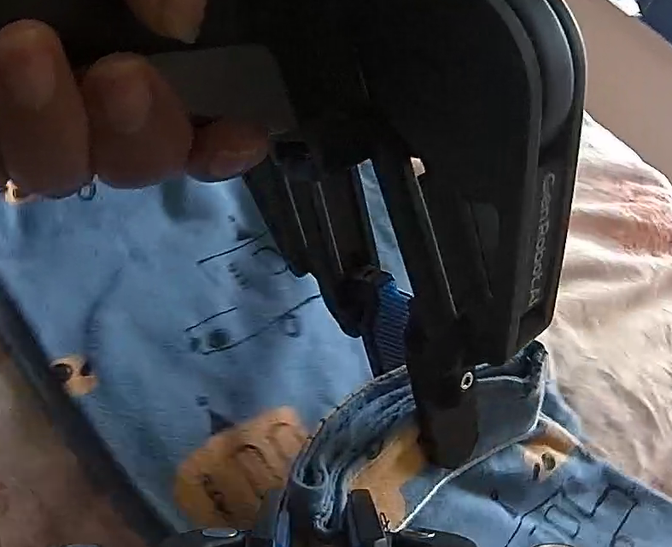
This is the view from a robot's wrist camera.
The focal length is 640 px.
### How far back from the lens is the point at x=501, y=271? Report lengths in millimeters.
Approx. 137 mm.

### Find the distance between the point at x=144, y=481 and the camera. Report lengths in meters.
Approx. 0.179 m.

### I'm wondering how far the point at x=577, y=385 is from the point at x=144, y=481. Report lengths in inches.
Approx. 8.4 in.

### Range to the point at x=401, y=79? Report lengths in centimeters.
Approx. 12.7 cm.

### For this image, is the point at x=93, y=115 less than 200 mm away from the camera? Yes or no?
Yes.

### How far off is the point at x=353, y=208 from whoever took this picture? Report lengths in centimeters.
Approx. 19.5 cm.

